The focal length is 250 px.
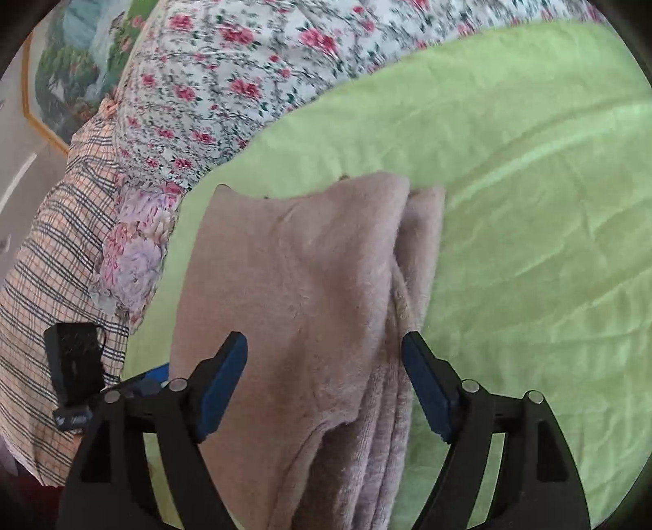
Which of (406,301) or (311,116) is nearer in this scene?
(406,301)

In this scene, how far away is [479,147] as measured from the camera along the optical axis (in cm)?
15.7

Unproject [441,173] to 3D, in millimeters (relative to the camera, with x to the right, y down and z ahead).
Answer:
(97, -77, 178)

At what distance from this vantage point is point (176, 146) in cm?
44.7

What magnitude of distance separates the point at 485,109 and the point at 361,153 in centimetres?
14.0

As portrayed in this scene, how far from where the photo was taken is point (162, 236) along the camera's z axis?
60.1 cm

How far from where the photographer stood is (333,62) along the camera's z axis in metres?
0.262

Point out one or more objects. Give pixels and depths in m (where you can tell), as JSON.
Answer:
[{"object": "beige garment", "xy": [302, 285], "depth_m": 0.168}, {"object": "green blanket", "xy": [530, 163]}]

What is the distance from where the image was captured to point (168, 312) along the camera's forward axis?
42.4 centimetres

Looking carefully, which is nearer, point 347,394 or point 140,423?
point 140,423

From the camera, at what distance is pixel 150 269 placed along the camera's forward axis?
0.587 m

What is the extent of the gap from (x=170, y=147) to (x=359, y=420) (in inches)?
24.47

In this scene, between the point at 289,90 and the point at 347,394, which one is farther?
the point at 289,90

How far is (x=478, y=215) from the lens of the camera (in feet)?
0.481

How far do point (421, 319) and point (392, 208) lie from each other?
0.239 ft

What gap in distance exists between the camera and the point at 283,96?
329 millimetres

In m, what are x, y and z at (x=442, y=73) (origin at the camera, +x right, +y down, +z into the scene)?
(0.131, -0.214, 0.188)

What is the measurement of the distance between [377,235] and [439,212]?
0.180ft
